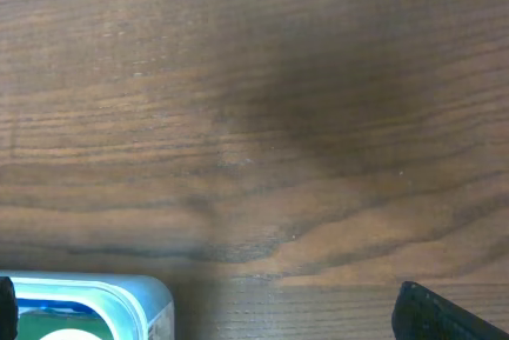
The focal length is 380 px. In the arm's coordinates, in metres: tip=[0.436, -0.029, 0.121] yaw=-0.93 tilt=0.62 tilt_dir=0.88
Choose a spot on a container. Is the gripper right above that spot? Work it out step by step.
Container: pixel (92, 338)
Spot straight below the gripper: (242, 269)
Offset right in the image ≈ -0.064 m
Offset up in the image ≈ -0.027 m
Image right, in the arm's axes = (cos(yaw), sin(yaw)) = (cos(-0.93), sin(-0.93)) = (0.598, -0.802)
Image up, in the arm's axes = (-sin(yaw), cos(yaw)) = (0.802, 0.598)
Move = offset right × image right + offset up × image up = -0.064 × (0.598, -0.802) + (-0.027) × (0.802, 0.598) = (-0.060, 0.035) m
Goal = tip + move = (0.436, -0.029) + (-0.060, 0.035) = (0.376, 0.006) m
Distance to move = √((-0.060)² + 0.035²) = 0.069 m
Lined up (within 0.02 m)? 0.069 ≥ 0.02, so no
